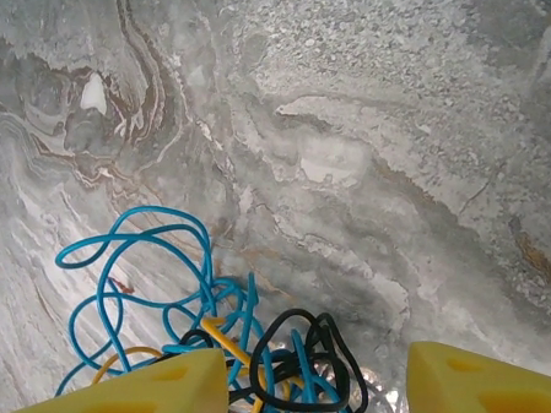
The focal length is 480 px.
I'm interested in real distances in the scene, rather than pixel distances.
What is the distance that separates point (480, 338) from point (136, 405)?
0.283ft

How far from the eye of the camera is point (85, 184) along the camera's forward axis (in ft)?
0.756

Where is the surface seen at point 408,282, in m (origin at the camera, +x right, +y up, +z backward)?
(0.037, -0.021, -0.132)

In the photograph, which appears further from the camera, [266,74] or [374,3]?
[266,74]

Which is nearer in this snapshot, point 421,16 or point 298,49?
point 421,16

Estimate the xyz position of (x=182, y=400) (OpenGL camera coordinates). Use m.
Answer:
(-0.013, -0.028, -0.072)

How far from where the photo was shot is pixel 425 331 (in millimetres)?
129

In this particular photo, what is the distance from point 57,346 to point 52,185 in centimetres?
8.1

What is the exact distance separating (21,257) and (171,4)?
0.166m

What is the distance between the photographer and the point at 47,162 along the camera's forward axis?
0.252m

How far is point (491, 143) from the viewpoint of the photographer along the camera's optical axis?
0.381 feet

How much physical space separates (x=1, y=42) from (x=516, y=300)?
297 mm

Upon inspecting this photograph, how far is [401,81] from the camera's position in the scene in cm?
13.0

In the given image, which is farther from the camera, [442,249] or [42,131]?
[42,131]

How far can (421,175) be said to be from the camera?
128 mm

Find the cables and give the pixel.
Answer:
[274,374]

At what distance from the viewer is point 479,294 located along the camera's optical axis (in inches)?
4.71

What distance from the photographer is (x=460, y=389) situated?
7.0 centimetres
